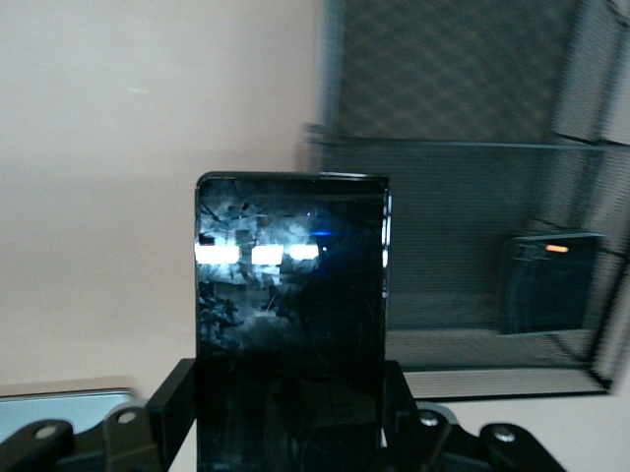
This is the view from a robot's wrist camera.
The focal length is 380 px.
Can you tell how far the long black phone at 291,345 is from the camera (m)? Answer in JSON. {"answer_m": 0.151}
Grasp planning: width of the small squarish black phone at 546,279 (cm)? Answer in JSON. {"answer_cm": 7.1}
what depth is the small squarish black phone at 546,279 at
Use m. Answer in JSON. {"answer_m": 0.283}
